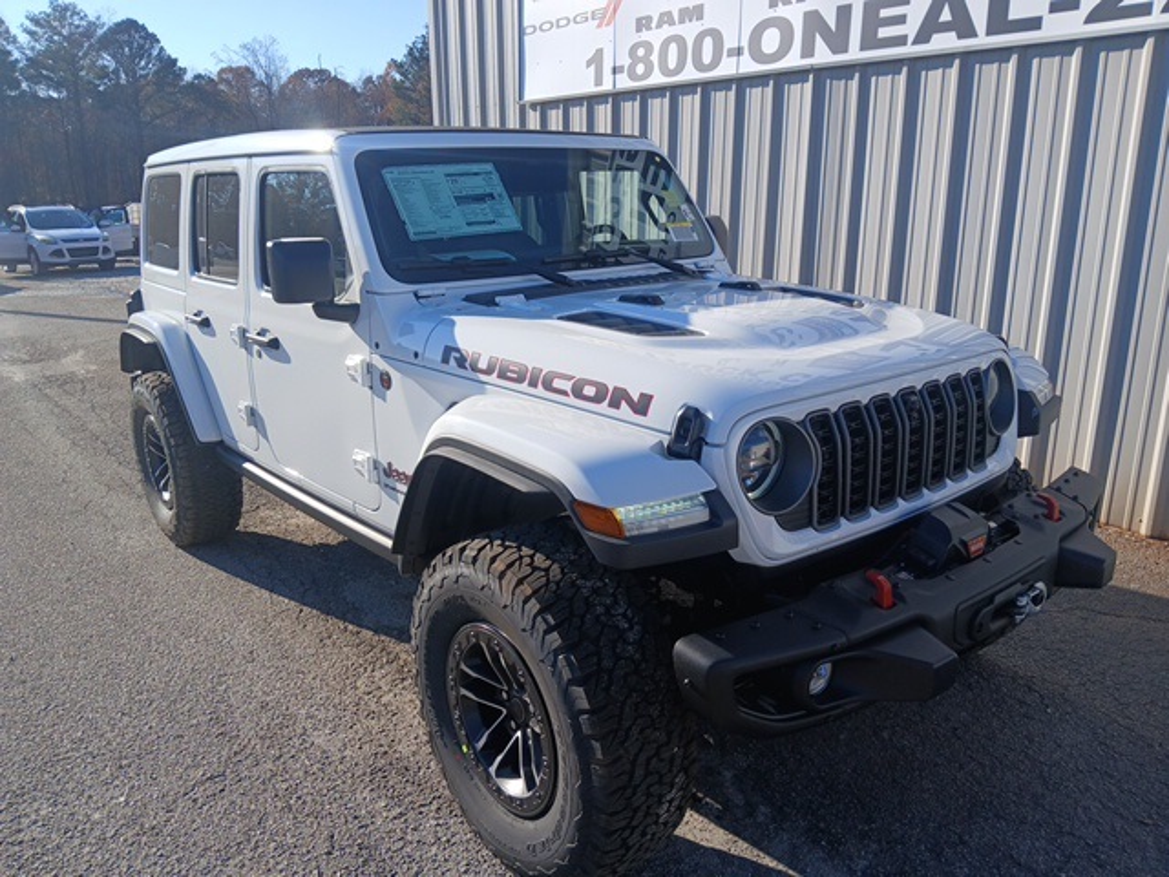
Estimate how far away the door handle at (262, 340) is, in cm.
338.6
